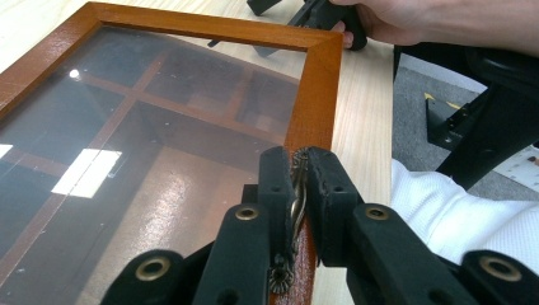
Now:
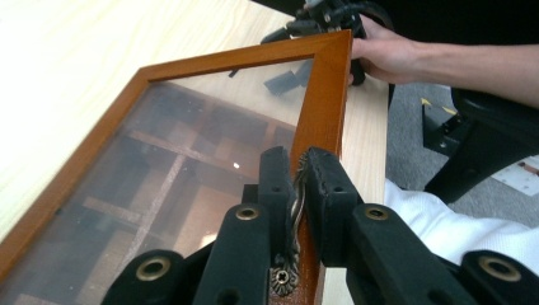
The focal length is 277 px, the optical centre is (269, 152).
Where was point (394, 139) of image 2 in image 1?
[397, 133]
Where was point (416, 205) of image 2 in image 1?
[428, 182]
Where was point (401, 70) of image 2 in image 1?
[408, 23]
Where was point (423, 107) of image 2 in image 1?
[427, 102]
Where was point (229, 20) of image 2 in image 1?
out of view
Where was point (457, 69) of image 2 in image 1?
[475, 20]
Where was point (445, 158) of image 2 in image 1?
[450, 153]
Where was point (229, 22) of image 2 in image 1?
out of view
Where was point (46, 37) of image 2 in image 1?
out of view
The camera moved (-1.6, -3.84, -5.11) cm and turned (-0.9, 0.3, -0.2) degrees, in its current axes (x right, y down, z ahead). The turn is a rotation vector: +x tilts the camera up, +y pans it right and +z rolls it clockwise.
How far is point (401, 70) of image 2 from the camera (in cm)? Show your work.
Same point in image 1: (408, 23)
Lens distortion: small
Without the rotation = (408, 23) rotated by (0.9, -0.3, 0.2) degrees = (408, 19)
Parallax in y = 19 − 70 = -51 px
Pixels from centre = 19 − 152 = -133 px
Depth = (focal length × move down − pixels from centre × move ahead) ÷ parallax = (277 × (-3.84) − (-133) × (-5.11)) ÷ (-51) = (-1063.68 − 679.63) ÷ (-51) = -1743.31 ÷ (-51) = 34.2 cm
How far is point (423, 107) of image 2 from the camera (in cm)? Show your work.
Same point in image 1: (427, 102)
Lens distortion: small
Without the rotation = (427, 102) rotated by (0.9, -0.3, 0.2) degrees = (426, 98)
Parallax in y = 98 − 107 = -9 px, too small to triangulate
Depth by eye ≈ 145.8 cm
